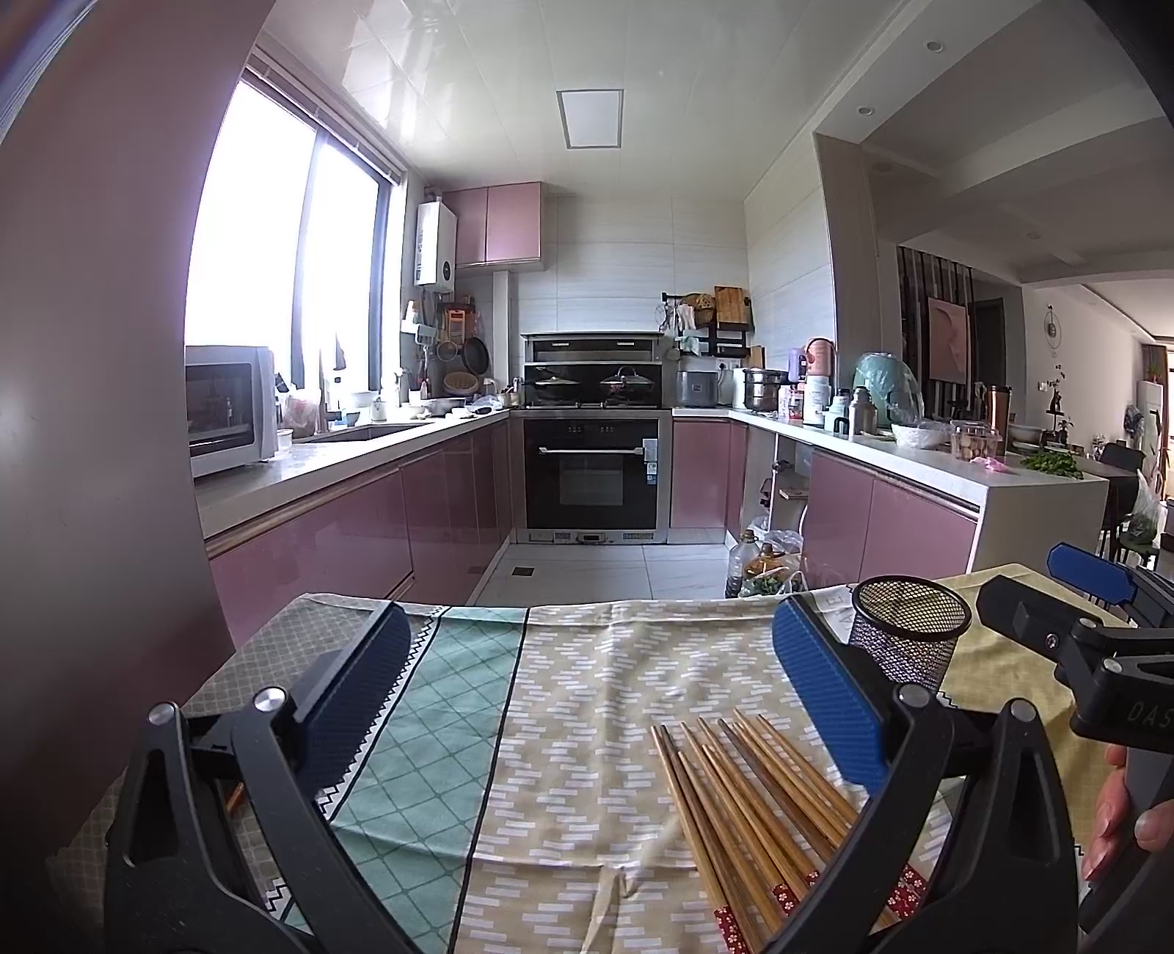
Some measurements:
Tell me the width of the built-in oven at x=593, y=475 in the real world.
85 cm
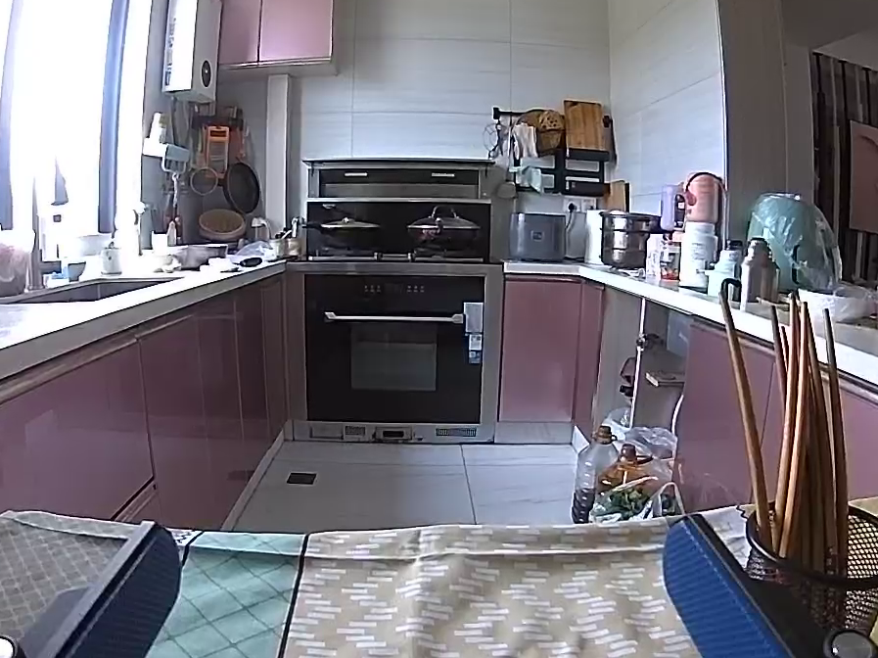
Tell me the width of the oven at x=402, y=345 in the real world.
86 cm
